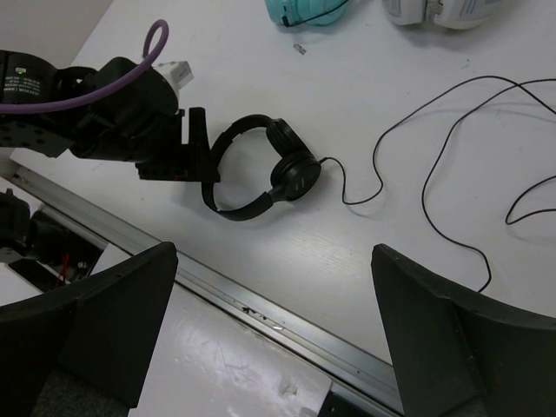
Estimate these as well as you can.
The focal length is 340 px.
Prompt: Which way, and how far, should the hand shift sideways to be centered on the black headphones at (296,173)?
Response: right 1.8 cm

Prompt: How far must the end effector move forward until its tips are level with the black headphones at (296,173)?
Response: 22.1 cm

